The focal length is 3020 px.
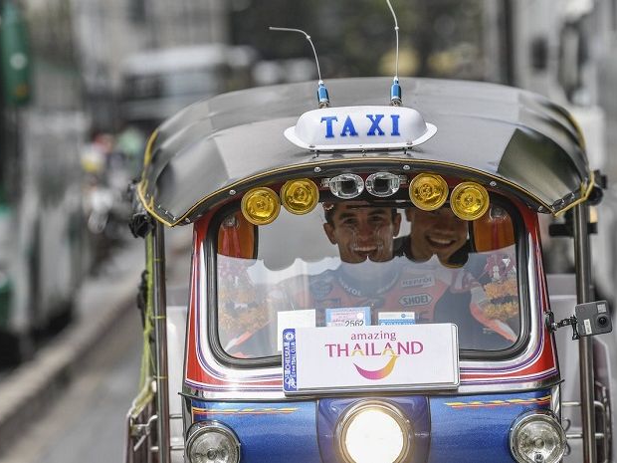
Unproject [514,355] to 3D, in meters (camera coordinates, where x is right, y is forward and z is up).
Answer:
(0.63, 9.23, -0.38)

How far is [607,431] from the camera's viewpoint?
34.6 feet

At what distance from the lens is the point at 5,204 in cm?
2352

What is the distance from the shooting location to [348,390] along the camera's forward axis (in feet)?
29.5

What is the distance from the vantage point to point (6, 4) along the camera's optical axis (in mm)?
24058

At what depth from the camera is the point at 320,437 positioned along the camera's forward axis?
9020 millimetres

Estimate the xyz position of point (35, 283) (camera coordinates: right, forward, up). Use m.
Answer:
(-2.30, 25.39, -0.44)

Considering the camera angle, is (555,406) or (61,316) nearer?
(555,406)

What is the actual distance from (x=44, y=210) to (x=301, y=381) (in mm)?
17919

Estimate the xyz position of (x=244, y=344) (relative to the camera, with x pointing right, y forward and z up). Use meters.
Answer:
(-0.20, 9.37, -0.35)

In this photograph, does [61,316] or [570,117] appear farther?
[61,316]

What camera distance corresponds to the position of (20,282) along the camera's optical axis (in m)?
24.1

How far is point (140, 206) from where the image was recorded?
32.6 ft

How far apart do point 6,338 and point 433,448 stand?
18428 millimetres

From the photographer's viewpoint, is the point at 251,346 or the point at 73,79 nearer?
the point at 251,346

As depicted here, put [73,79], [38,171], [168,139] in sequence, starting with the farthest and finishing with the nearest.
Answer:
1. [73,79]
2. [38,171]
3. [168,139]

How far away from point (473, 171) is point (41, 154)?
704 inches

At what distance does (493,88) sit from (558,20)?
68.1ft

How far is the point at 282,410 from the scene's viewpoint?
29.8 feet

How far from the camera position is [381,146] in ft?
29.4

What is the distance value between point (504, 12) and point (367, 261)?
46.4 metres

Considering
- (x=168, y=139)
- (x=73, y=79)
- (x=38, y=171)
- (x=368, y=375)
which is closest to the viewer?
(x=368, y=375)

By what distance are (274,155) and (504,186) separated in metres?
0.74
